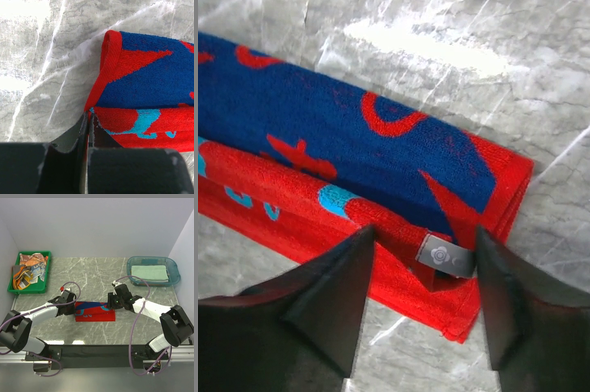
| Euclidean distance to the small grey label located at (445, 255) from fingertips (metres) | 0.019 |
